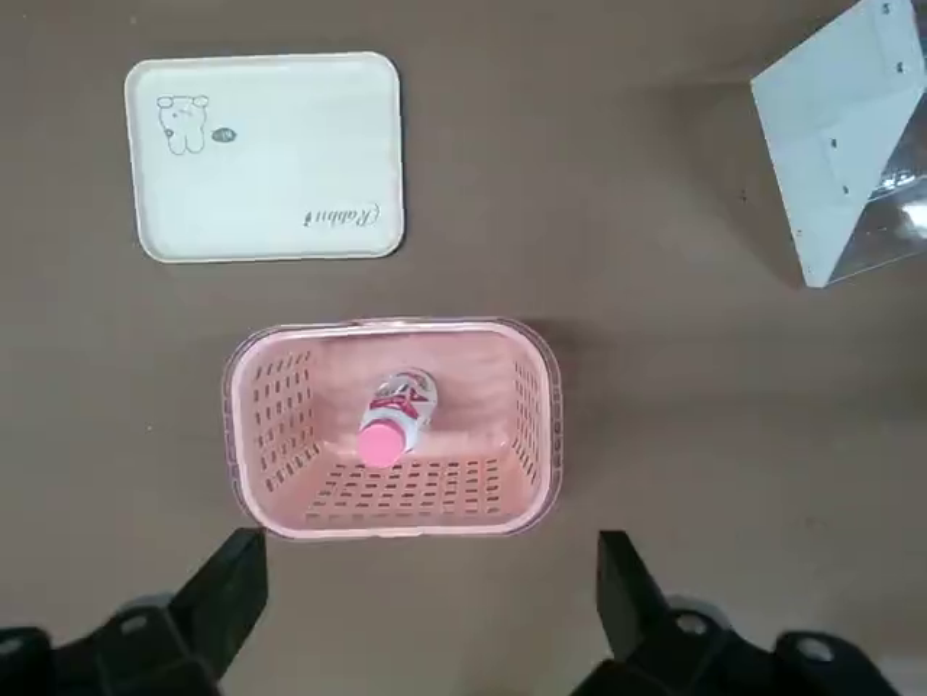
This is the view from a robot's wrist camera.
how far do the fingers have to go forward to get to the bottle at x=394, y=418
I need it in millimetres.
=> Roughly 313mm
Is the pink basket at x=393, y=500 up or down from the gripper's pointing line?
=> Down
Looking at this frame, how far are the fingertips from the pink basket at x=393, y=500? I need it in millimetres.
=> Roughly 434mm
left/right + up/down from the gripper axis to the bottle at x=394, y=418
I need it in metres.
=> Left: 0.057m and down: 0.042m
